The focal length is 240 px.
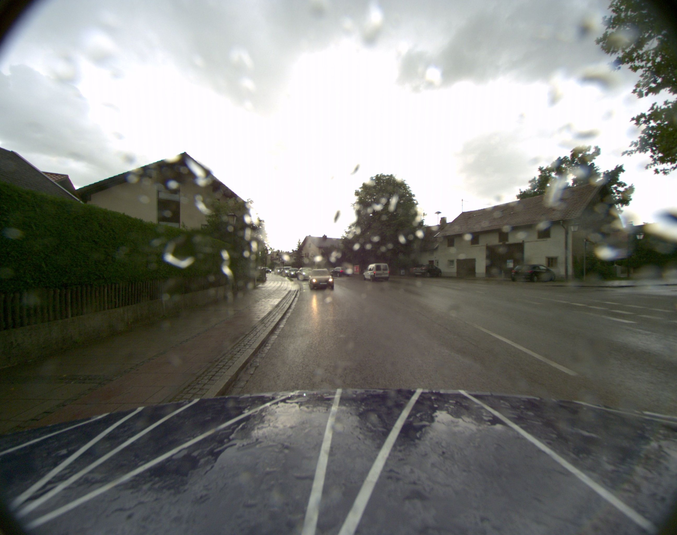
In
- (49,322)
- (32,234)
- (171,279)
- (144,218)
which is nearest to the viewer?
(32,234)

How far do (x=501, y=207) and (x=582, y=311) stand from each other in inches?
1015

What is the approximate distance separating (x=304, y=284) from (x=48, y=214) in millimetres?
19013

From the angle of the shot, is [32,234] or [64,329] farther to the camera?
[64,329]

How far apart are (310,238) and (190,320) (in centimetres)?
6174

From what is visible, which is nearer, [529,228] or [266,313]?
[266,313]

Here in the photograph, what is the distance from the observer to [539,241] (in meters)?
22.2

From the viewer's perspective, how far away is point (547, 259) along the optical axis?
21718 mm

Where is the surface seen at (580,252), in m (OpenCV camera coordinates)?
(21.28, -1.58, 21.04)

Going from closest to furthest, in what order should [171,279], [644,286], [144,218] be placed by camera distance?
[171,279] → [644,286] → [144,218]

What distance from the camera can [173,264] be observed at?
23.8 ft

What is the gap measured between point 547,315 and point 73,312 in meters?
11.6

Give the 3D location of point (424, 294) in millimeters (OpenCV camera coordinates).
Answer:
(4671, 1321, 13161)

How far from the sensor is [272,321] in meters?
7.05

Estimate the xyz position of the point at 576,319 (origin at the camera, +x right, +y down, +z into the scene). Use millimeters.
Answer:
(6708, 1389, 6750)

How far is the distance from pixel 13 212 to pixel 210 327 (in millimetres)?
3886

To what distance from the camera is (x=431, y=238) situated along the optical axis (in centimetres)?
3512

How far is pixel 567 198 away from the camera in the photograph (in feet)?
74.9

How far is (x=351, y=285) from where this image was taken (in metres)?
20.9

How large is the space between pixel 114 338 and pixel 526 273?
24163 millimetres

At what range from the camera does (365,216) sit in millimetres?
36456

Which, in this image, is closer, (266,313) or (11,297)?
(11,297)

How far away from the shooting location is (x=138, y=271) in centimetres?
584
